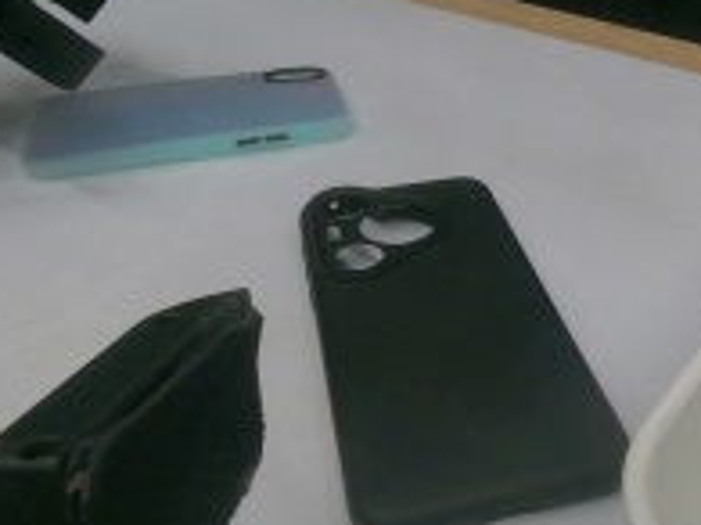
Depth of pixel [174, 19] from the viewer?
roughly 21.7 in
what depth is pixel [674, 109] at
roughly 15.0 in
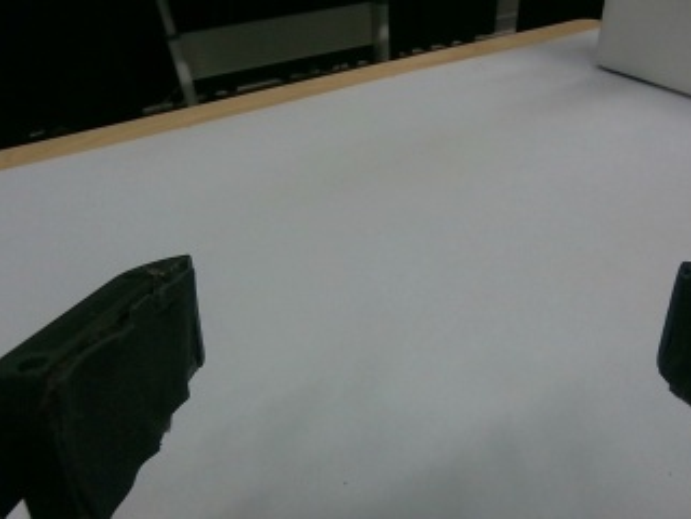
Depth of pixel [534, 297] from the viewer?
roughly 8.5 in
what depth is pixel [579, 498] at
roughly 5.8 in
